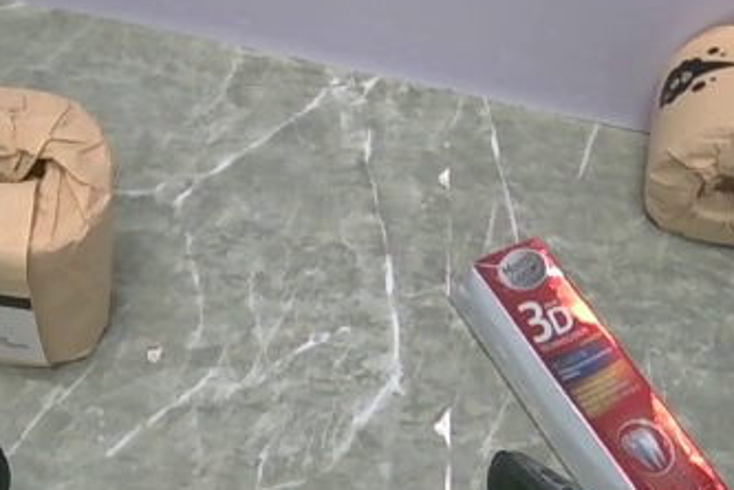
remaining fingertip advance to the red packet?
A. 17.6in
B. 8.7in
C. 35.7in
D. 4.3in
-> B. 8.7in
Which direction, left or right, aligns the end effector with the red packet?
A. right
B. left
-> A. right
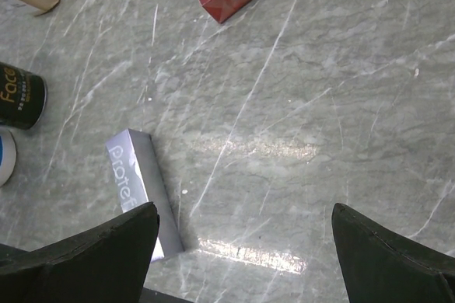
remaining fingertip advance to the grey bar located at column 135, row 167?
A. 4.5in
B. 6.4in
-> B. 6.4in
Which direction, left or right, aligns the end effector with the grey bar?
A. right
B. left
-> B. left
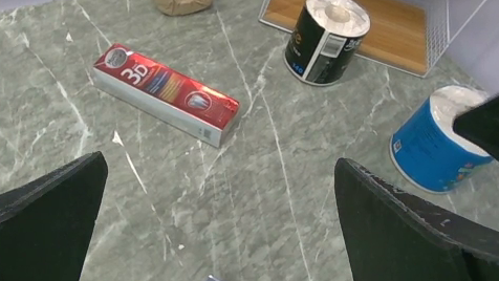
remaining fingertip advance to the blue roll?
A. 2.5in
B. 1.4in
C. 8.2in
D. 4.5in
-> C. 8.2in
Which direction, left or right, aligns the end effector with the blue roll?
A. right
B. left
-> A. right
